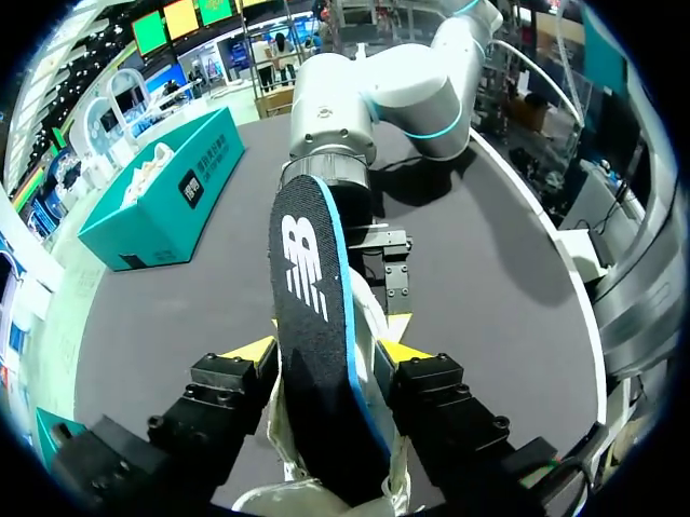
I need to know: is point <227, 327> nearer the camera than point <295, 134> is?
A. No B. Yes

A

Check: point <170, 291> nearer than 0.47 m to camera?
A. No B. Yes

B

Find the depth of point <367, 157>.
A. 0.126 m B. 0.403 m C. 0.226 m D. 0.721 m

C

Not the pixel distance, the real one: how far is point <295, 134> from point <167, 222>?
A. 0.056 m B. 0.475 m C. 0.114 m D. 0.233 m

D

